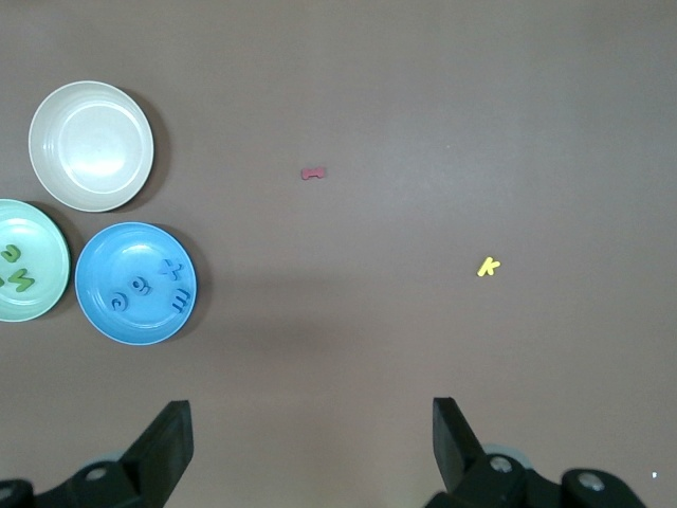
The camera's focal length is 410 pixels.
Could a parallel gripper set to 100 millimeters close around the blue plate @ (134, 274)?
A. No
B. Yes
A. No
